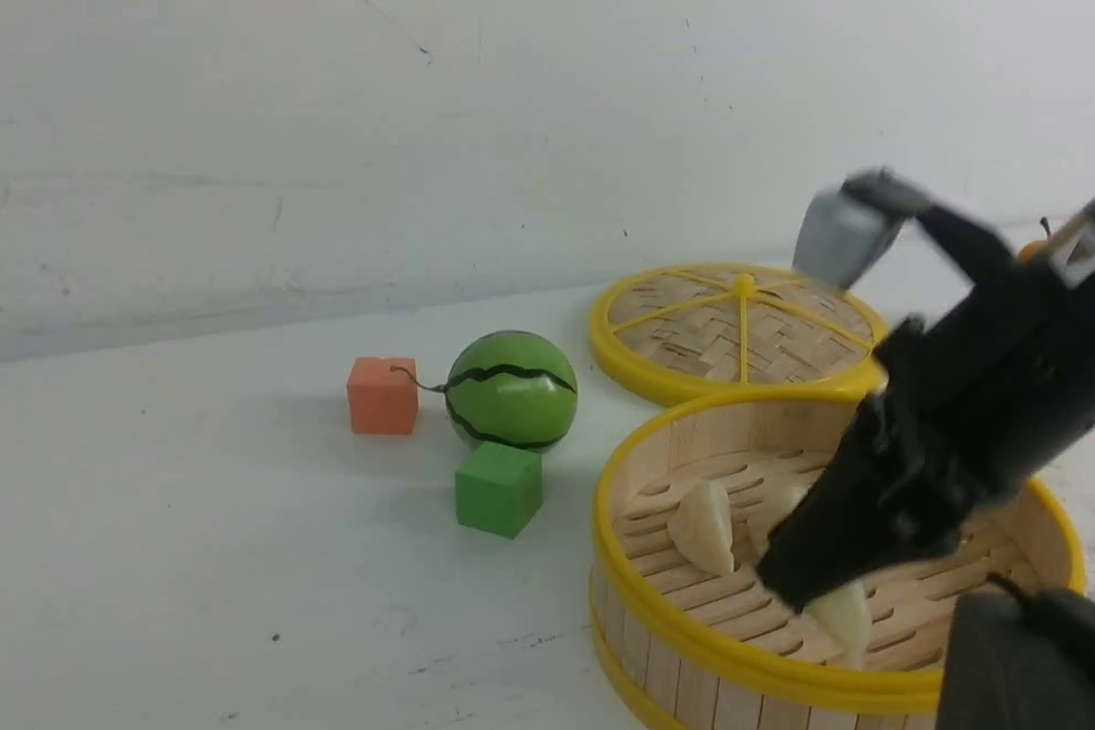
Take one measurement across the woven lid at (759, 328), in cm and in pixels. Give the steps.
Real size ≈ 20.8 cm
Edges: (591, 342), (881, 318)
Apparent size = √((881 - 591)² + (342 - 318)²) = 291 px
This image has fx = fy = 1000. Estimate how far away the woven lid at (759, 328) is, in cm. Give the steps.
Depth = focal length × real size / apparent size = 1000 × 20.8 / 291 = 71.5 cm
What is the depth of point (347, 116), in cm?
65.8
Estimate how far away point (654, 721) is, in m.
0.421
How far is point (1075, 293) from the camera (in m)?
0.312
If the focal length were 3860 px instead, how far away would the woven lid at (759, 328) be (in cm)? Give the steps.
Depth = focal length × real size / apparent size = 3860 × 20.8 / 291 = 275.9 cm
